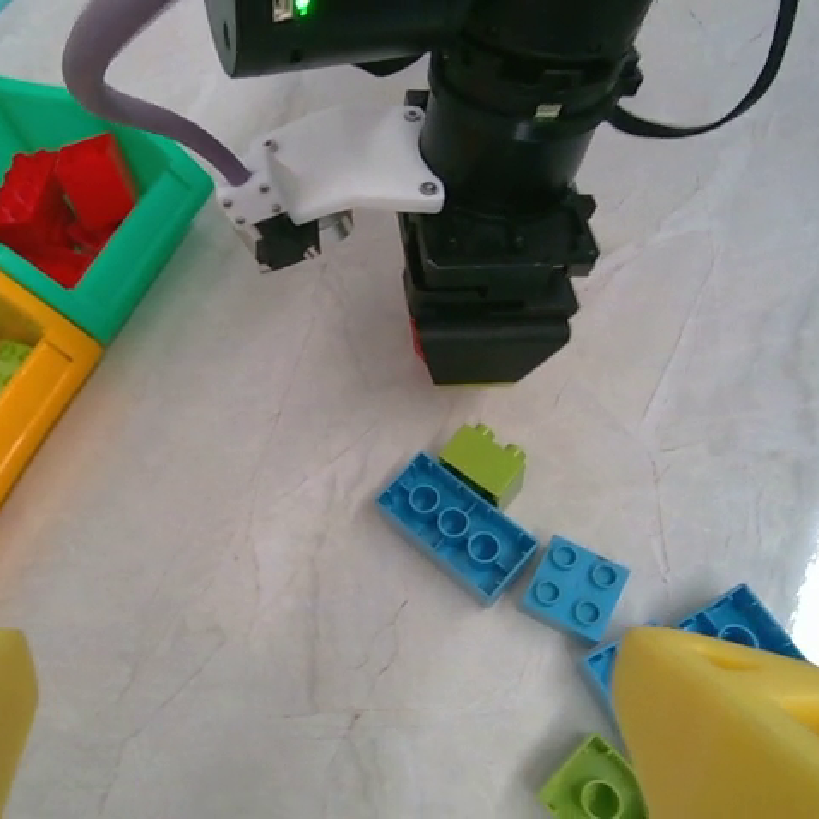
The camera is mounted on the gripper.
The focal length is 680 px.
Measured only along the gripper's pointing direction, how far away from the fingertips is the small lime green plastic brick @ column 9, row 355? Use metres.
About 0.281 metres, forward only.
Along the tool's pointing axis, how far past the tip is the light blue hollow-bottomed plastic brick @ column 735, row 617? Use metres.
Roughly 0.120 metres ahead of the tips.
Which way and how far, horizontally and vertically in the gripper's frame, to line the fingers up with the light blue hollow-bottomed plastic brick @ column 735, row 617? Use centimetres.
The in-plane displacement from the gripper axis to the light blue hollow-bottomed plastic brick @ column 735, row 617 amounts to 15.5 centimetres right and 10.5 centimetres down.
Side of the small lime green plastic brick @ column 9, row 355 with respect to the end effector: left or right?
Left, I think.
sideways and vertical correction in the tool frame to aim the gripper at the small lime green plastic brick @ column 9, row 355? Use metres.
In the gripper frame, pointing the fingers straight at the small lime green plastic brick @ column 9, row 355 calls for a shift of 0.171 metres left and 0.064 metres down.
